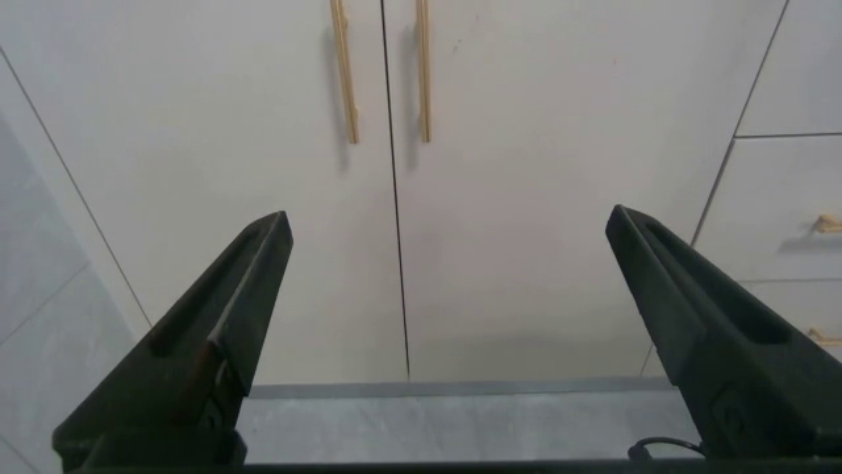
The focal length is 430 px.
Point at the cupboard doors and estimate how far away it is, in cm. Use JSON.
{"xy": [528, 132], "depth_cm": 46.8}
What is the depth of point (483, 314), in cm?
62.3
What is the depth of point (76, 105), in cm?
44.9
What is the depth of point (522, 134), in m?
0.470
